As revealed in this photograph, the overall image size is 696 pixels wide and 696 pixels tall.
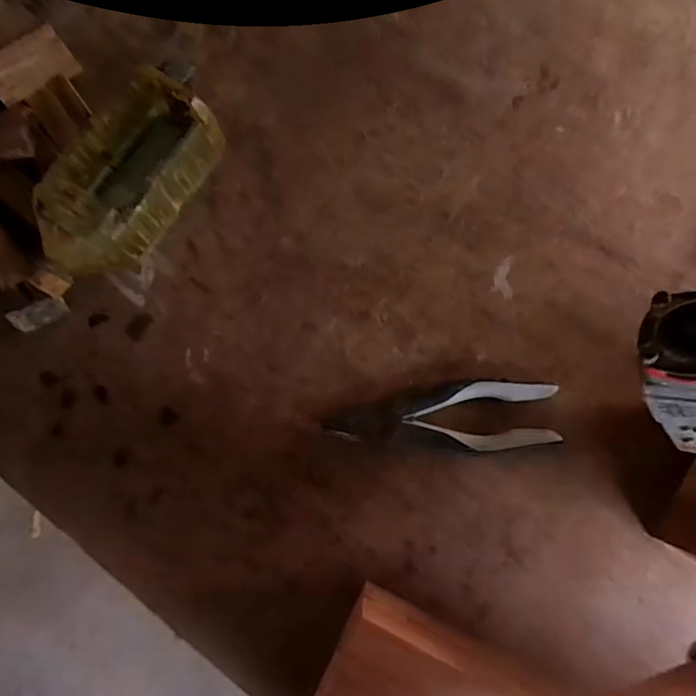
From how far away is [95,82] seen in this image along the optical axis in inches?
19.76

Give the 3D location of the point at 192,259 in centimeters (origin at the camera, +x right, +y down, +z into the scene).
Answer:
(-14.6, -8.3, 48.1)

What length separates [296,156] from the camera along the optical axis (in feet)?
1.611

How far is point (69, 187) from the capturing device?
1.342 feet

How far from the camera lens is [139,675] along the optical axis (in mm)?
1127

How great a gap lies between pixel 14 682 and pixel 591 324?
4.477 feet

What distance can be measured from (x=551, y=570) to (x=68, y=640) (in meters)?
1.103

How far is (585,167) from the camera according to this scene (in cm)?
46.8

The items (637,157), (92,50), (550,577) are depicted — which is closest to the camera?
(550,577)

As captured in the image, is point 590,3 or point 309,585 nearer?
point 309,585

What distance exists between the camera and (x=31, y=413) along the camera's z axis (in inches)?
17.96

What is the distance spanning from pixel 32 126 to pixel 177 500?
0.373m

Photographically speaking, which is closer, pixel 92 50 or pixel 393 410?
pixel 393 410

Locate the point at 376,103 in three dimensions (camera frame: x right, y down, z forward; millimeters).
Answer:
(28, -233, 488)

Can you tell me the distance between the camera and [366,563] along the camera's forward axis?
42.9cm

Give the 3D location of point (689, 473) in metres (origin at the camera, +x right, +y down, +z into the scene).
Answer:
(0.282, 0.104, 0.423)

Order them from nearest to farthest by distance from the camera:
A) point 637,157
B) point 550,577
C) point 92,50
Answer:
point 550,577 < point 637,157 < point 92,50

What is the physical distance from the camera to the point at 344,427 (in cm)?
44.5

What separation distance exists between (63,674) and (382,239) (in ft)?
3.943

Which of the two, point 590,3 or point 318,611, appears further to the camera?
point 590,3

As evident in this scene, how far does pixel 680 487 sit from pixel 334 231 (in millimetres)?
369

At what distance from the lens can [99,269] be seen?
43.9 cm

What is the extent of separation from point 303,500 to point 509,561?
0.591 feet
